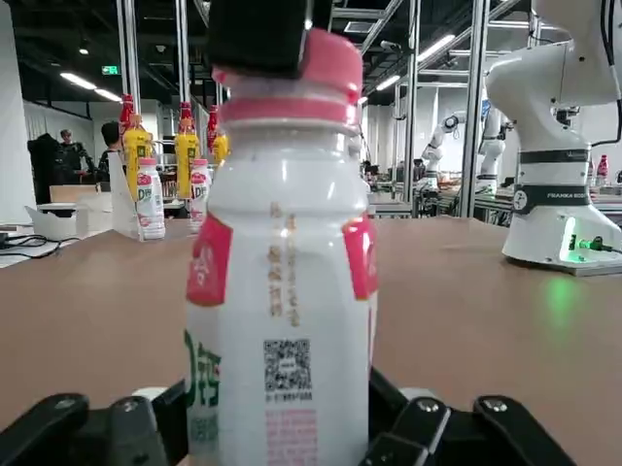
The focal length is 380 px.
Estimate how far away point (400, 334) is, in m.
0.401
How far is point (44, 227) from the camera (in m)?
0.920
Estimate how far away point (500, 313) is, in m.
0.463
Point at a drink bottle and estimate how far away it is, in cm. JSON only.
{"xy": [287, 320], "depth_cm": 9.5}
